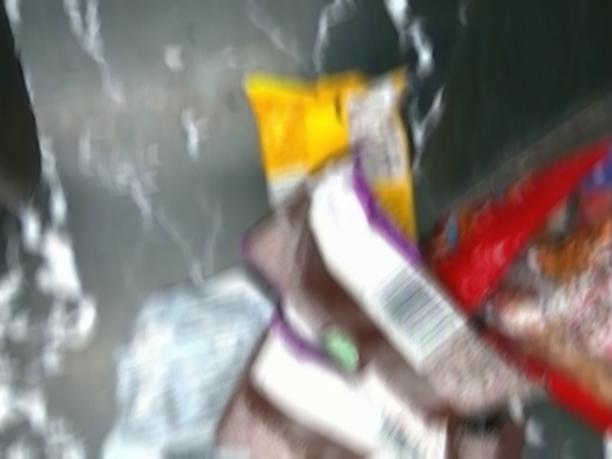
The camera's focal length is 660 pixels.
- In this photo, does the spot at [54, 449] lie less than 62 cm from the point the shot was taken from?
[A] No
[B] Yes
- [B]
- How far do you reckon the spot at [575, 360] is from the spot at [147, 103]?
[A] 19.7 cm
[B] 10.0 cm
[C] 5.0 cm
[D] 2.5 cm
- [A]
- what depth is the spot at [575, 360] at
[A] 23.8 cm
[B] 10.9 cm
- [A]
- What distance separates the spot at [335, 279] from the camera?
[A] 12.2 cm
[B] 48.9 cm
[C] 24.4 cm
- [C]
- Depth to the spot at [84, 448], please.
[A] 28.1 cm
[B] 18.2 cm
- [A]
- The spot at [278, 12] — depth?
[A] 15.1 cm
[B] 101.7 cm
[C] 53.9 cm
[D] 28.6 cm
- [D]
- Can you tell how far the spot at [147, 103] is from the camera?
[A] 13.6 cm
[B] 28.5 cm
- [B]
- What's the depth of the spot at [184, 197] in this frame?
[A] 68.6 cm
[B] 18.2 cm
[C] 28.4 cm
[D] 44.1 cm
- [C]
